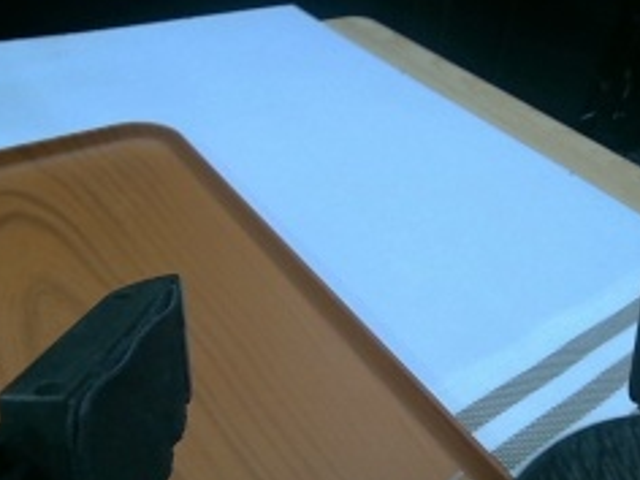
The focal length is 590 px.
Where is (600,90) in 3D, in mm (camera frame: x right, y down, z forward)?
(876, -464, 1802)

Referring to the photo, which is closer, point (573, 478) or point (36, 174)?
point (573, 478)

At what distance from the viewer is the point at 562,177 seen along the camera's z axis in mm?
436

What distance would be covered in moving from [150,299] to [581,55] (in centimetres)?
190.8

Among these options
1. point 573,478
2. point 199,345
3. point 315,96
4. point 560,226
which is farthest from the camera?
point 315,96

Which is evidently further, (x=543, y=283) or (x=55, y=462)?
(x=543, y=283)

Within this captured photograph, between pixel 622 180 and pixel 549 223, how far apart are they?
0.380 feet

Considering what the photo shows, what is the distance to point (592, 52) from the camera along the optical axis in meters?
1.692

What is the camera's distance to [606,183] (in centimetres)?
45.0

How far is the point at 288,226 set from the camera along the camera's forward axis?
0.367 meters

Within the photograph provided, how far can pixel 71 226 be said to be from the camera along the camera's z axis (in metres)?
0.349

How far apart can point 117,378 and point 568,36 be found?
1889mm

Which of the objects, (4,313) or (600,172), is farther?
(600,172)

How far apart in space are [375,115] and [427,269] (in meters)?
0.194

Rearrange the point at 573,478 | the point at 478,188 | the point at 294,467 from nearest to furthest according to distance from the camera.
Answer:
the point at 573,478 → the point at 294,467 → the point at 478,188

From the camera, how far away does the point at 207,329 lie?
0.958 feet

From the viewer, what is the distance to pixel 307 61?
1.871 ft

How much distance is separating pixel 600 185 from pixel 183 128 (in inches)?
12.67

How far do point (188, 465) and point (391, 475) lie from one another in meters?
0.082

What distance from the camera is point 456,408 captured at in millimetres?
265

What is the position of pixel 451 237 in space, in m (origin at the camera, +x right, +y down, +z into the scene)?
(0.084, -0.002, 0.369)

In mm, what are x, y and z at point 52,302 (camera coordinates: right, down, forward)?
(-132, 31, 301)

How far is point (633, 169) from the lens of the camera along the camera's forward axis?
18.72 inches
